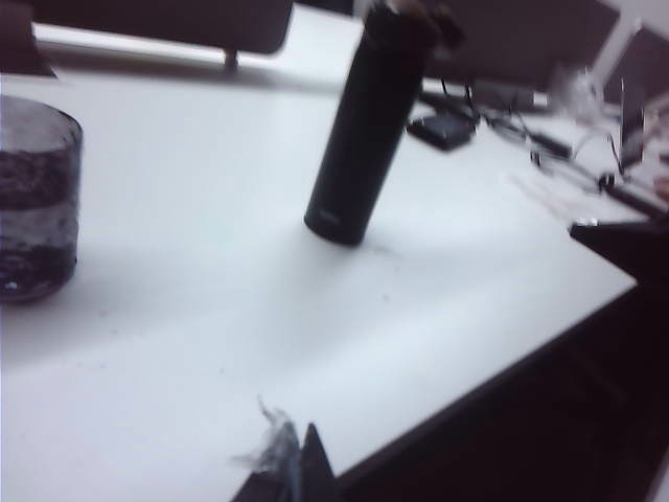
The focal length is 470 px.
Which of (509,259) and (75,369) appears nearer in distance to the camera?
(75,369)

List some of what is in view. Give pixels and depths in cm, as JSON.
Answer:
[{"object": "cup", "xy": [37, 200], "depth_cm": 25.8}, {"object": "thermos", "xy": [369, 126], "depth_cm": 40.9}]

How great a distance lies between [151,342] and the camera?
29.5cm

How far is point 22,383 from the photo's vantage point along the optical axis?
0.247 meters

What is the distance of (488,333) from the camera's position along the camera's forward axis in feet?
1.379

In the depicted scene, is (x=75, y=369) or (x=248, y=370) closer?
(x=75, y=369)

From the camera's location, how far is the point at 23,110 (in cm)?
29.0

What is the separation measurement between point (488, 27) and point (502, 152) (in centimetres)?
43.6

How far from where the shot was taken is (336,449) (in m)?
0.275

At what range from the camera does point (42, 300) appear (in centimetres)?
29.5

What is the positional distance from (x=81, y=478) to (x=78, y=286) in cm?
13.7

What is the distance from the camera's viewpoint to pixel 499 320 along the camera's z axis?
44.4cm

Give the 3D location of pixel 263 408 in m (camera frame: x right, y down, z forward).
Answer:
(-0.047, 0.093, 0.282)

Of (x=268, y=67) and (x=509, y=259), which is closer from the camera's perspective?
(x=509, y=259)

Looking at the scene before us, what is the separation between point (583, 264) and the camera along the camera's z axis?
24.44 inches

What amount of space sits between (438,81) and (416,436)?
3.566 ft

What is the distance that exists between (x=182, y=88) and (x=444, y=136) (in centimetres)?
43.4

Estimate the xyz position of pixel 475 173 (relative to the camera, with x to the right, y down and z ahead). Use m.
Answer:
(0.219, -0.132, 0.790)
